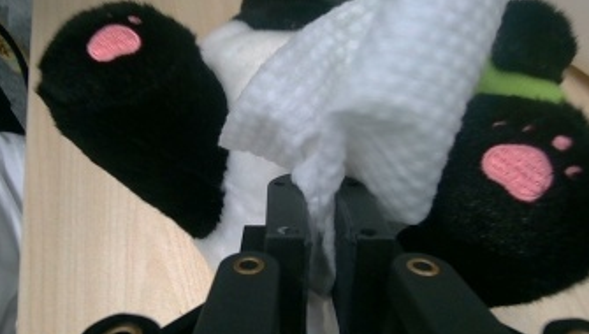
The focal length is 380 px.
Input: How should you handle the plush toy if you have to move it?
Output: Grip it gently around the body, since it is soft and will squash under the fingers.
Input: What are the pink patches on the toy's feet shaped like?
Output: Paw pads
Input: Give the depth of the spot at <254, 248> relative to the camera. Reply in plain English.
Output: By my estimate, the spot at <254, 248> is 8.2 cm from the camera.
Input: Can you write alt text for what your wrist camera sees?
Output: Black gripper fingers hold a textured white cloth above a black and white plush toy on a pale wooden surface.
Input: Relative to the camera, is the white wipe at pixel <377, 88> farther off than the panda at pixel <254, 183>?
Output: No
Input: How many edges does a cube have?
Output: Twelve
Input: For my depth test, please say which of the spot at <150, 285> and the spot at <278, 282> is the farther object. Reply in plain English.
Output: Between the spot at <150, 285> and the spot at <278, 282>, the more distant from the lens is the spot at <150, 285>.
